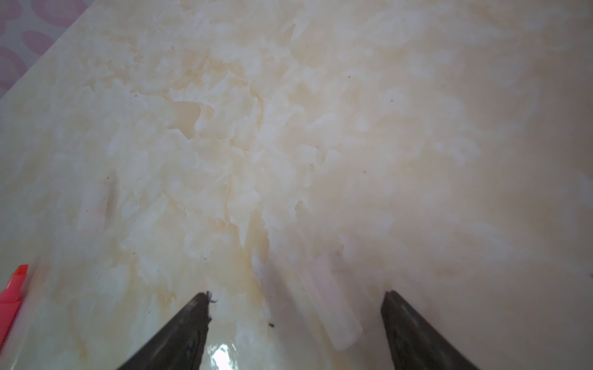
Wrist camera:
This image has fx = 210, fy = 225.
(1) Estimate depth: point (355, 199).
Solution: 11.6 cm
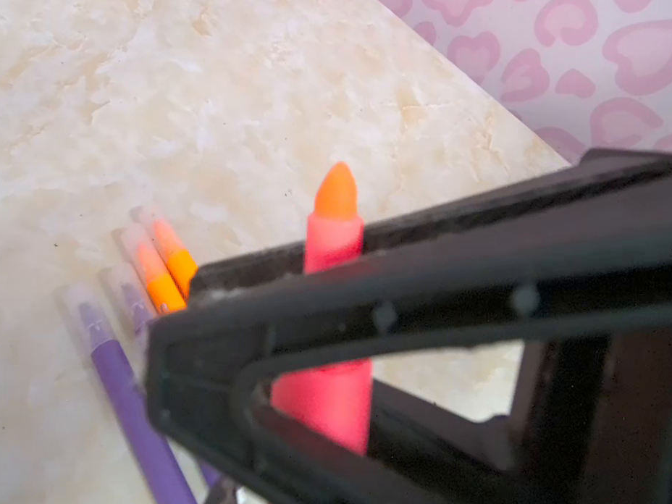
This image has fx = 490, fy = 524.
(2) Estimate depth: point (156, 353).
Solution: 6.6 cm
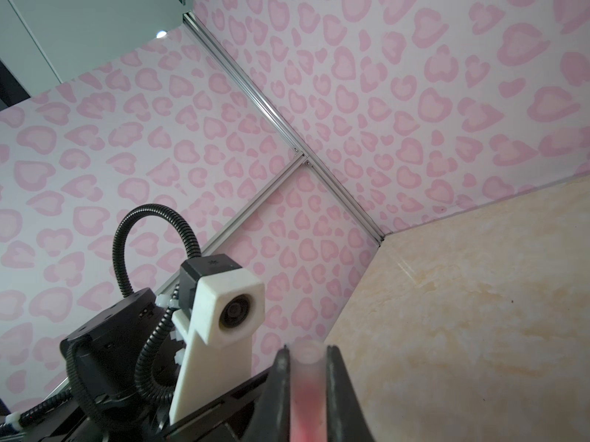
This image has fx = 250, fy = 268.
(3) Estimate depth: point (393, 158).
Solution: 68.1 cm
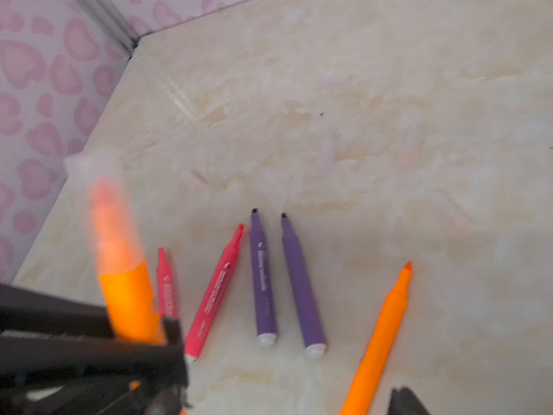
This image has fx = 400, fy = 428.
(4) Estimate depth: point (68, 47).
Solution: 70.2 cm
